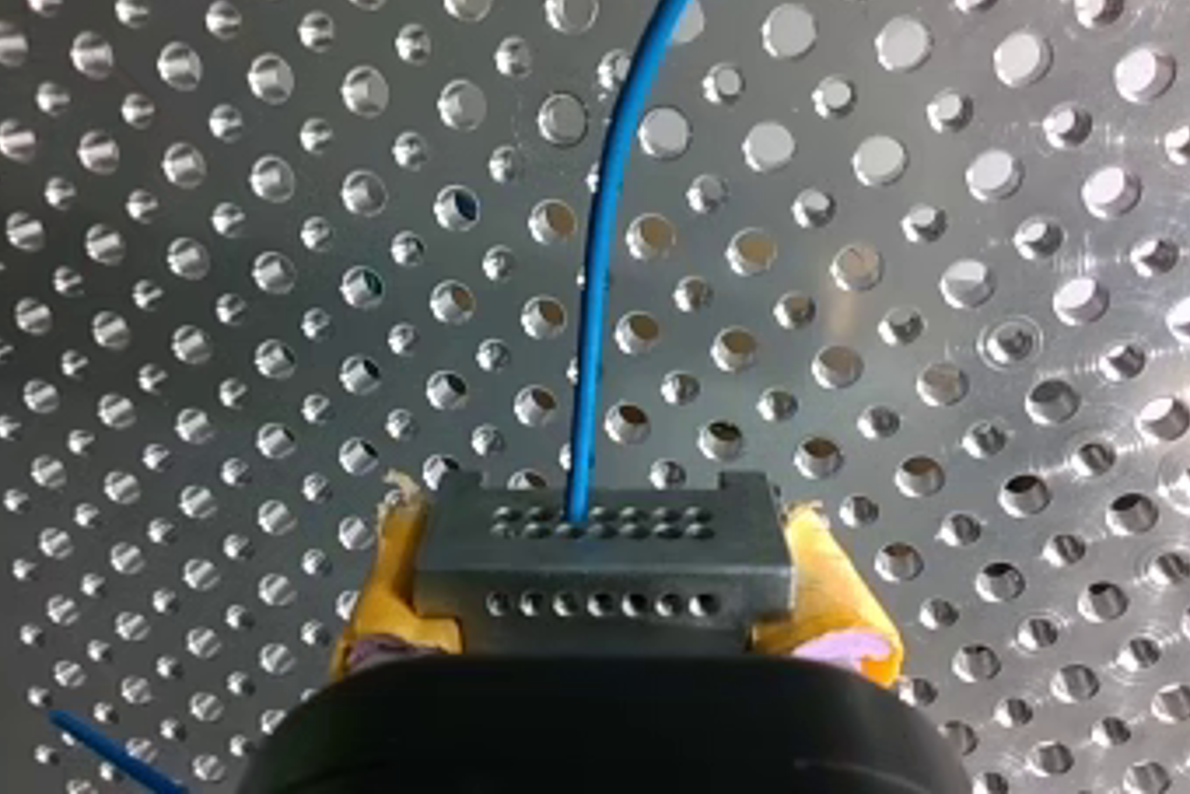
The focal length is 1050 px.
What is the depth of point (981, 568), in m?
0.217
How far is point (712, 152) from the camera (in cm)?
19.9
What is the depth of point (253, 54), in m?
0.211
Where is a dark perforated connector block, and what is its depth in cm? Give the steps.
Pixel: (656, 578)
Endpoints: (418, 563), (789, 563)
Apparent size = 789 - 418 = 371 px
True size ≈ 3.9 cm
Distance from the camera = focal length * true size / apparent size = 1050 * 3.9 / 371 = 11.0 cm
